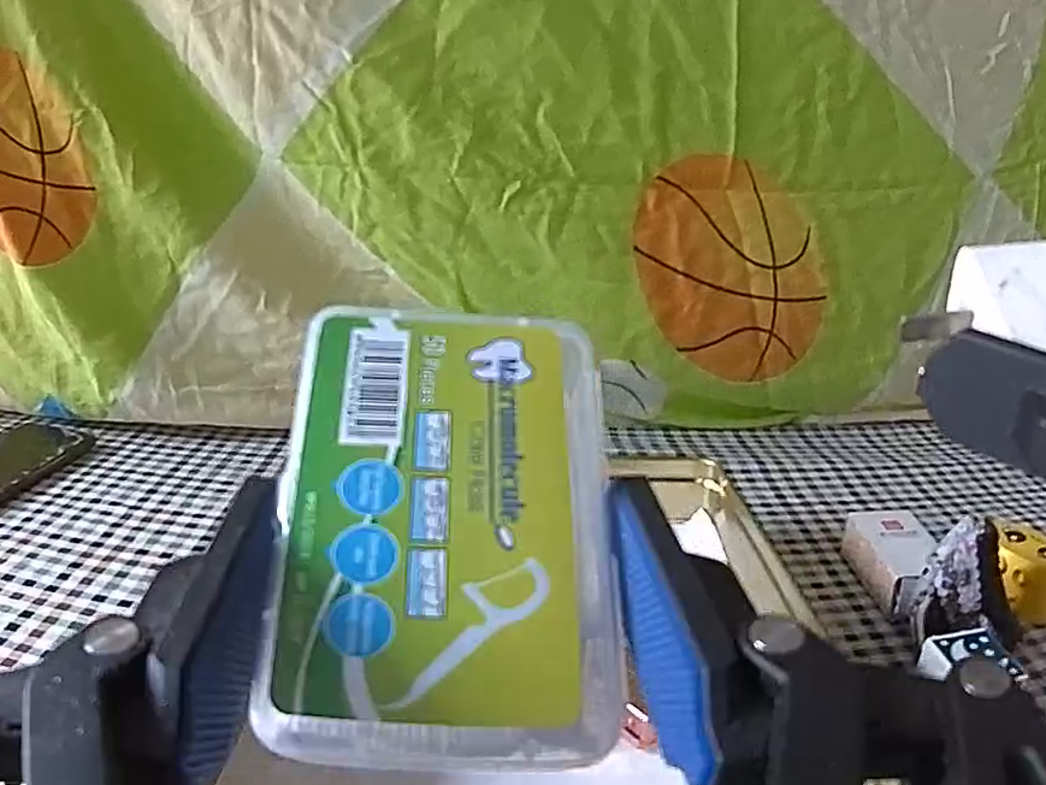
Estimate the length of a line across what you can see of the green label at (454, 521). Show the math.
Actual span ≈ 4.2 cm
Endpoints: (289, 513), (573, 528)
Span in pixels = √((573 − 289)² + (528 − 513)²) = 284 px
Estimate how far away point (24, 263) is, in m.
0.46
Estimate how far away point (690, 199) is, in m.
0.47
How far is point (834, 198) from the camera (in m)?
0.47
